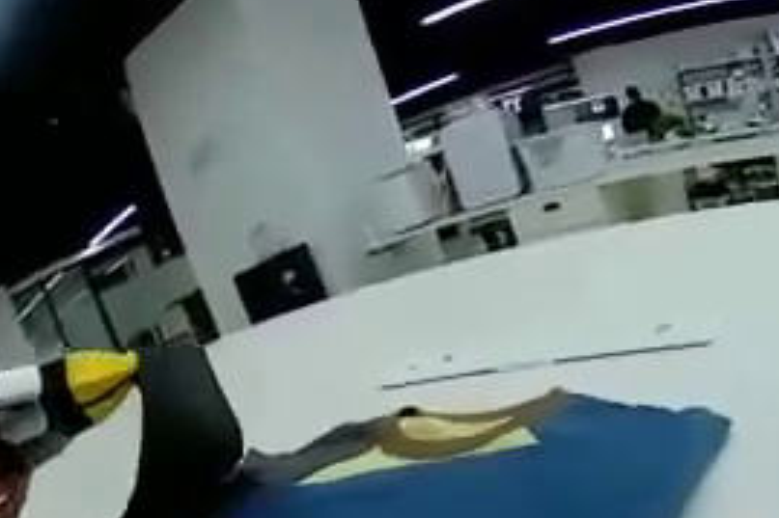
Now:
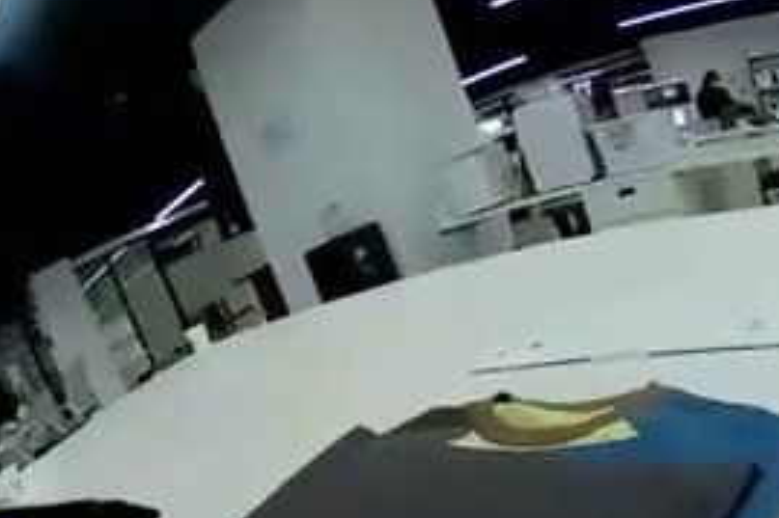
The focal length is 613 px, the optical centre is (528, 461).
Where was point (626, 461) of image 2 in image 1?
[526, 468]
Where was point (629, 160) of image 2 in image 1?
[556, 175]
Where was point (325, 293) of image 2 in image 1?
[254, 316]
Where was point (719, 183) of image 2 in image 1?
[646, 194]
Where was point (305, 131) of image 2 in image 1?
[235, 152]
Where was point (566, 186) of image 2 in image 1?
[492, 203]
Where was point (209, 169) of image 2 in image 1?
[141, 193]
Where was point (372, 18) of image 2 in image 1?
[303, 37]
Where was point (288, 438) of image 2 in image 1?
hidden
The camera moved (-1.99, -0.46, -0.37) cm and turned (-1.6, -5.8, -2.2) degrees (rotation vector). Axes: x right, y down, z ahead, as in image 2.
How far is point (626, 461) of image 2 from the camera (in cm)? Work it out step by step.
In image 1: (526, 468)
Lens distortion: small
Without the rotation = (526, 468) rotated by (1.6, 5.8, 2.2) degrees = (588, 452)
Disparity in x = 588 − 626 = -38 px
Pixels from centre = 588 − 528 = 60 px
Depth = (focal length × move right − pixels from centre × move ahead) / disparity = (613 × (-1.99) − 60 × (-0.37)) / (-38) = (-1219.87 − (-22.2)) / (-38) = -1197.67 / (-38) = 31.5 cm
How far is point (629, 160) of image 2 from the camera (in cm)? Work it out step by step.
In image 1: (556, 175)
Lens distortion: too large to triangulate
Depth ≈ 215.1 cm
